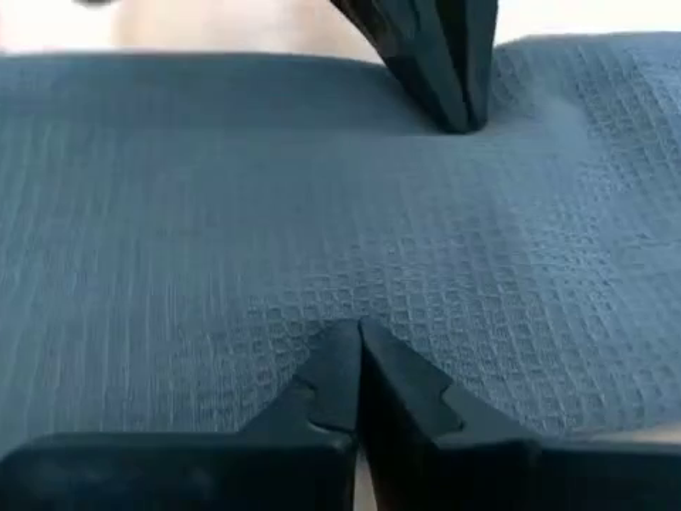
does the spot at pixel (155, 423) exceed 20 centimeters in distance from the camera
Write 1 for yes and 0 for no.

0

Quick one: depth of the spot at pixel (80, 385)?

I'd estimate 10 centimeters.

How much distance separates the camera from the spot at pixel (187, 95)?

Roughly 15 centimeters from the viewpoint.

Can you tell how far the spot at pixel (305, 409) is from the camera?

6 centimeters.

